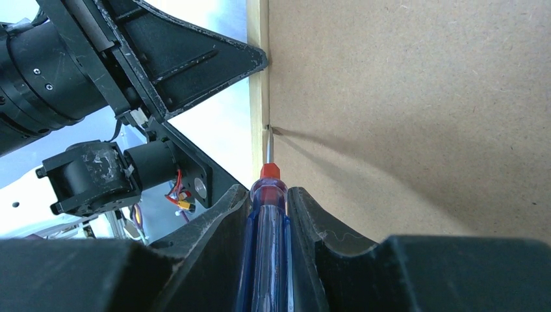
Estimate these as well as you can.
Tell me if point [352, 121] is beyond 0.27 metres from the camera.
A. No
B. Yes
A
Is the distance from the camera to point [414, 216] greater than the distance to point [203, 177]?
A. No
B. Yes
A
What distance separates point [203, 177] from point [24, 203]?
A. 0.28 metres
B. 0.09 metres
C. 0.13 metres
D. 0.20 metres
D
